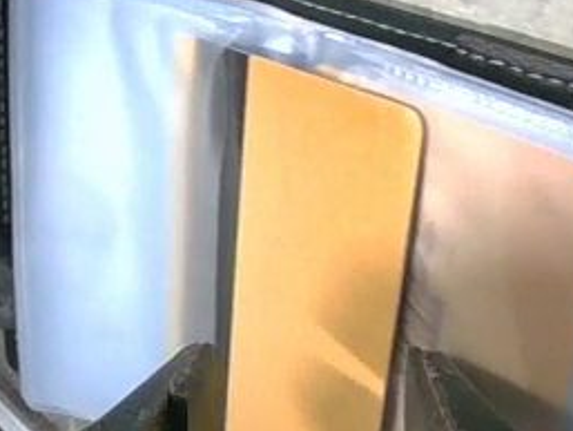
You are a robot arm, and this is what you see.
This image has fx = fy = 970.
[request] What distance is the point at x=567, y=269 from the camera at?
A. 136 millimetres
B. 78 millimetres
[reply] A. 136 millimetres
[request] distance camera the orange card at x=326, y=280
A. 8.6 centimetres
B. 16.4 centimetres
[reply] B. 16.4 centimetres
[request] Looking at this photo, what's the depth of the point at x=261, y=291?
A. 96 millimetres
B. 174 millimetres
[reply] B. 174 millimetres
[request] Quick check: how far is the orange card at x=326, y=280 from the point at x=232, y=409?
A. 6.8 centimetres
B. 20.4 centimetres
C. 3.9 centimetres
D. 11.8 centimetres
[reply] C. 3.9 centimetres
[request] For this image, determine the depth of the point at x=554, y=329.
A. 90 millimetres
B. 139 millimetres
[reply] B. 139 millimetres
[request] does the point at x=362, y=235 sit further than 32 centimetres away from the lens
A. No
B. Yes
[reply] A. No
